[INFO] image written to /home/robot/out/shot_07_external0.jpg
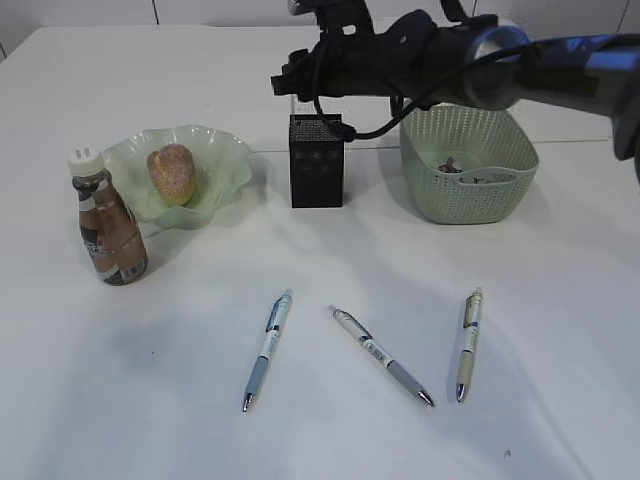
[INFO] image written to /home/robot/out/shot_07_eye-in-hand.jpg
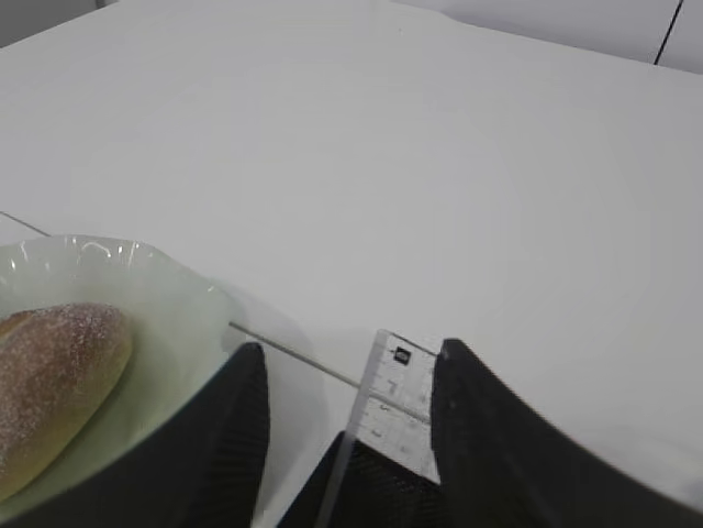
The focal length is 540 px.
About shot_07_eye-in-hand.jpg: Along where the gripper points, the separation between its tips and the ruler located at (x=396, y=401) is 4 centimeters.
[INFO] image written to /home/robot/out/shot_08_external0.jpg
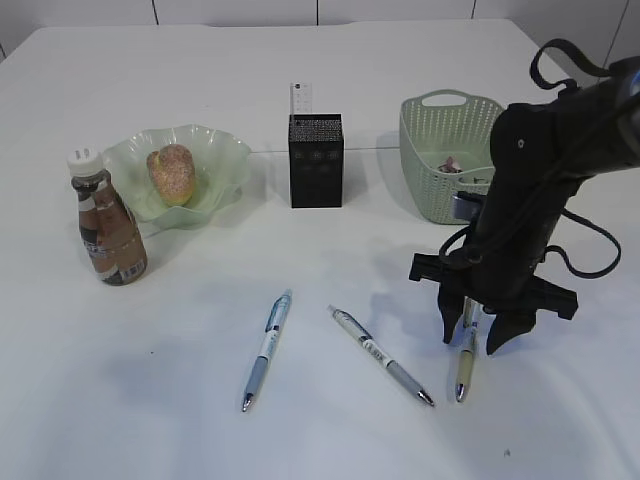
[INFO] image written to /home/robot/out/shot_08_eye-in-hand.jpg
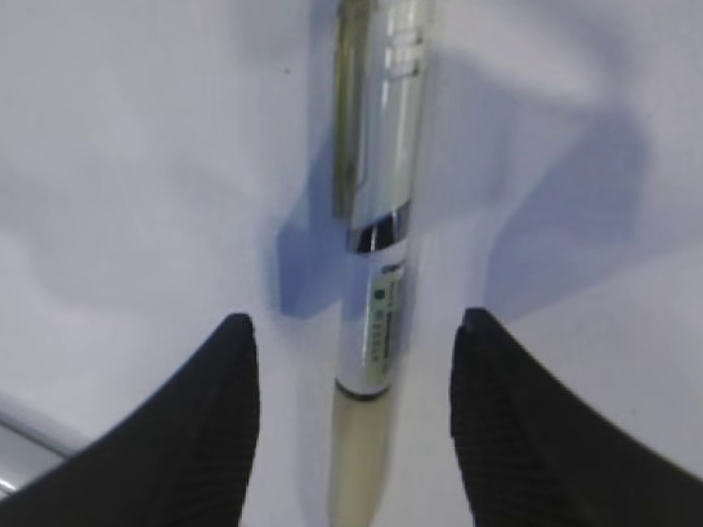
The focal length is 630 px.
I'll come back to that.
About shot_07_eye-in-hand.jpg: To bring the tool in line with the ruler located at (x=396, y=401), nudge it right.
